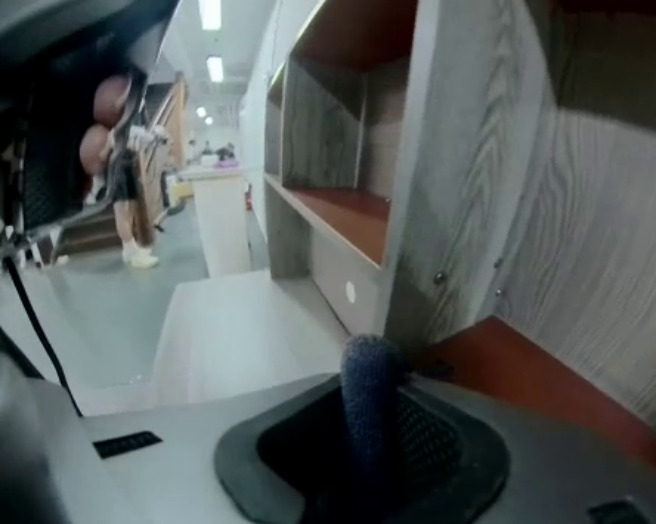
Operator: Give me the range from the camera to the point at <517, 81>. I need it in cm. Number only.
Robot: 7.2
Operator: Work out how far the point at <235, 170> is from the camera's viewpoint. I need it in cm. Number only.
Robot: 123.5
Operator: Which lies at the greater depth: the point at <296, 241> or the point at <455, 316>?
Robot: point at <296, 241>
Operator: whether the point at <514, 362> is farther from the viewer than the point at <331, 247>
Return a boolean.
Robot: false
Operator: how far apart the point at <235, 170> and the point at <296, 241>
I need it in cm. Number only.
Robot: 80.1
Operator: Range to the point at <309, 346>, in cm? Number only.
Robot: 51.0
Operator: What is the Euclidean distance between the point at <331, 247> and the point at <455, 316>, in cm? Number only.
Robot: 44.2
